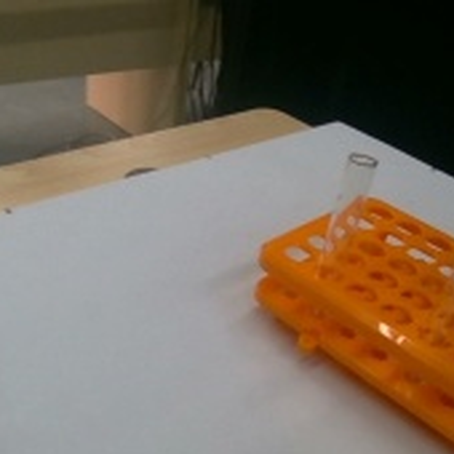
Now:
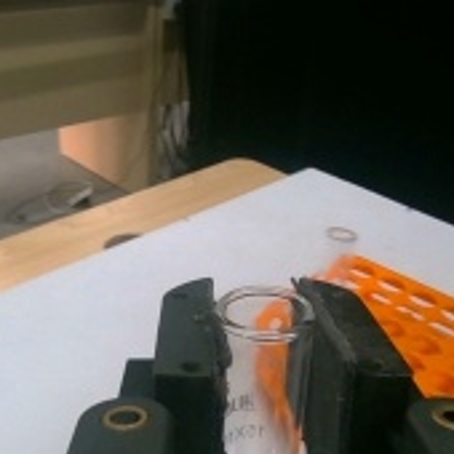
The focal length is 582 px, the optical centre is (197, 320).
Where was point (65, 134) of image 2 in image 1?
[93, 85]
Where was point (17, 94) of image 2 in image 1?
[48, 36]
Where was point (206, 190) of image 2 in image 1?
[231, 135]
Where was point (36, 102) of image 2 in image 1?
[66, 47]
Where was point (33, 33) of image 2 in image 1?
out of view
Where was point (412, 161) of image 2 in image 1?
[442, 135]
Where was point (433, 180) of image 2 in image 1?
out of view
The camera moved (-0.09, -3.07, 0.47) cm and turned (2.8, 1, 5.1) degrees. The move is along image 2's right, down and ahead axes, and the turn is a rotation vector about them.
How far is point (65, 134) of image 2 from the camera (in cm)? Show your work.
In image 1: (93, 85)
Lens distortion: small
Without the rotation = (93, 85) rotated by (-2.8, -1, -5.1) degrees = (65, 127)
Disparity in y = 127 - 134 = -7 px, too small to triangulate
Estimated depth ≈ 229.8 cm
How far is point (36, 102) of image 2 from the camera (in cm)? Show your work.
In image 1: (66, 47)
Lens distortion: small
Without the rotation = (66, 47) rotated by (-2.8, -1, -5.1) degrees = (36, 93)
Disparity in y = 93 - 102 = -9 px, too small to triangulate
Estimated depth ≈ 164.9 cm
